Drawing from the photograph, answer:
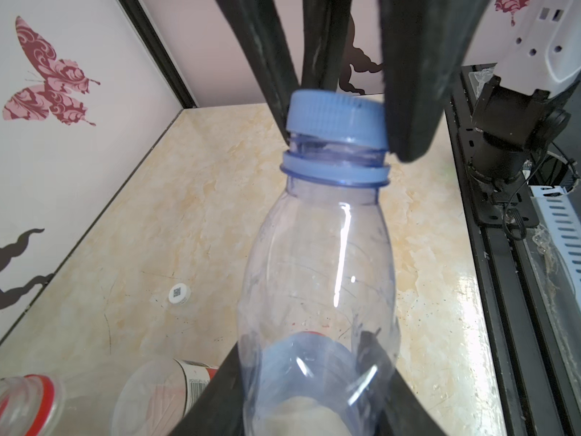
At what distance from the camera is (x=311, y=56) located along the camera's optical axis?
82 mm

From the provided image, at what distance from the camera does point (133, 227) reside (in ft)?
1.661

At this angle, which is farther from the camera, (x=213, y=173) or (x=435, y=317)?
(x=213, y=173)

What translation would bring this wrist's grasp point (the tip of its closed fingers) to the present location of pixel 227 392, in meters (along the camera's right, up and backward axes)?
(-0.022, 0.003, 0.029)

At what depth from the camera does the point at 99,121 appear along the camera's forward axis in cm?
58.1

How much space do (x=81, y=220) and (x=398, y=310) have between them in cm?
65.3

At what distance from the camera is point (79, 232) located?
0.556 metres

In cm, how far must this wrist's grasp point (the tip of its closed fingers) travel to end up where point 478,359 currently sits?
27.1

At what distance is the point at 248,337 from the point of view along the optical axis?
0.072 meters

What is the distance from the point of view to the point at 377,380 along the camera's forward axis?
6.1cm

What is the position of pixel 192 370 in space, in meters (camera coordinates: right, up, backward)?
(-0.081, -0.117, -0.211)

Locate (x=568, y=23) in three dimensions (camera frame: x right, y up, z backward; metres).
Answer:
(0.250, 0.164, -0.199)

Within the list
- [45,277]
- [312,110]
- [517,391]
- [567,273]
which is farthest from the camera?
[45,277]

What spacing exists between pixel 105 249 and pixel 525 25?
69.2cm

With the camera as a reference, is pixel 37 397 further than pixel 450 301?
No

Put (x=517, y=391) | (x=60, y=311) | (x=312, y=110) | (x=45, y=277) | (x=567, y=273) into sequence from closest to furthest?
(x=312, y=110) < (x=517, y=391) < (x=567, y=273) < (x=60, y=311) < (x=45, y=277)

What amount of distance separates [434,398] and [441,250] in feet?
0.541

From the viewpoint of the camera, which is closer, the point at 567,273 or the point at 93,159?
the point at 567,273

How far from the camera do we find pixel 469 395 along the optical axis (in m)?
0.244

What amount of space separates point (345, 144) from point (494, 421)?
1.047 feet

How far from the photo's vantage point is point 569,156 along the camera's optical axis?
34.6 centimetres

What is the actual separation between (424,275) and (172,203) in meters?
0.478

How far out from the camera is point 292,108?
6.6 centimetres

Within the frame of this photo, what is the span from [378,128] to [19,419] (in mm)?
188

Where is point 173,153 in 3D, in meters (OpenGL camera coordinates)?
(-0.293, 0.155, -0.627)

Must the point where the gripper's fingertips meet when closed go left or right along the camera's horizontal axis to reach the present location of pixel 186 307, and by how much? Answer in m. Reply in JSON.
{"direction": "left", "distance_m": 0.159}

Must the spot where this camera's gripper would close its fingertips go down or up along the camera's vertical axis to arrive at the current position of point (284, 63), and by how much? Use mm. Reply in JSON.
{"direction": "up", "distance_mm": 89}
